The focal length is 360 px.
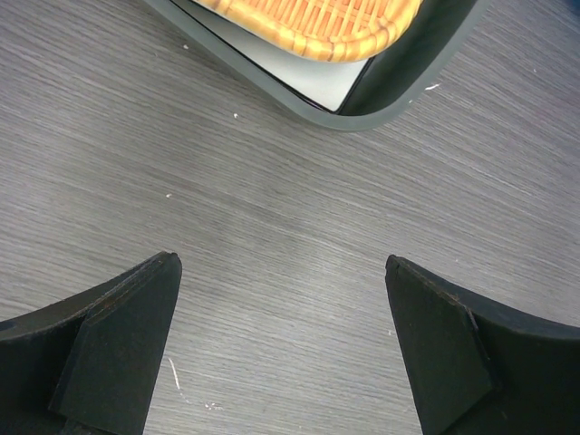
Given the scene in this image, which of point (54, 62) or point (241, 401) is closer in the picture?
point (54, 62)

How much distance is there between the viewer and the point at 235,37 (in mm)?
205

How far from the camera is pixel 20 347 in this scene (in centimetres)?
6.1

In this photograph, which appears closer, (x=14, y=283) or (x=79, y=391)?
(x=79, y=391)

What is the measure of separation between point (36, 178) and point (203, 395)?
184mm

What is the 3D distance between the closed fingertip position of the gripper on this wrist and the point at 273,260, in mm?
115

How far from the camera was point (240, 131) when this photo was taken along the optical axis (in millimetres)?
252

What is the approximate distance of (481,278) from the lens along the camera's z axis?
0.312 metres

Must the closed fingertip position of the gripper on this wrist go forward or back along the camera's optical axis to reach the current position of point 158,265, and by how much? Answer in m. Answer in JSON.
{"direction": "back", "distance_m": 0.022}

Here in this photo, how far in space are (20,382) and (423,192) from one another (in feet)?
0.931

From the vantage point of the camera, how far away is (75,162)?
0.743 ft

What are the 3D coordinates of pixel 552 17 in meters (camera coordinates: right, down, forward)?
(0.234, -0.181, 0.316)

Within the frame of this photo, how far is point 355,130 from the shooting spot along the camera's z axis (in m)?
0.208

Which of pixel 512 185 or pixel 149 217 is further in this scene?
pixel 512 185

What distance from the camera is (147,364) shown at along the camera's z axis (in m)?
0.116

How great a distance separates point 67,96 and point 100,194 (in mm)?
64

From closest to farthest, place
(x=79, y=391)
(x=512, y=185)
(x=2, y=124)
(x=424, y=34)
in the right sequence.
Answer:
(x=79, y=391)
(x=2, y=124)
(x=424, y=34)
(x=512, y=185)

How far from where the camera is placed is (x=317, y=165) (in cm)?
26.8

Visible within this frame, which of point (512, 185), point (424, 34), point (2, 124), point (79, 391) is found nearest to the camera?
point (79, 391)

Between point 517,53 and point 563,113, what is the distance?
0.074 meters

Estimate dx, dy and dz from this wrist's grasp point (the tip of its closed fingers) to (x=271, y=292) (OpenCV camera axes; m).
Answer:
(-0.011, 0.036, 0.115)

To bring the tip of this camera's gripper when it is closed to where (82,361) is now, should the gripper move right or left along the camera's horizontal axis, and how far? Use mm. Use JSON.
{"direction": "left", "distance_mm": 43}

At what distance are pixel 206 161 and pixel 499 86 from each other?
259 millimetres

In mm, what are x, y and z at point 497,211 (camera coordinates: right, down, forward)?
(182, -7, 312)

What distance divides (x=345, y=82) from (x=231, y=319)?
0.181 metres

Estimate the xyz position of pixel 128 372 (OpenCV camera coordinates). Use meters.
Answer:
(-0.047, 0.044, 0.102)

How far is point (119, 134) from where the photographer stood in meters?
0.232
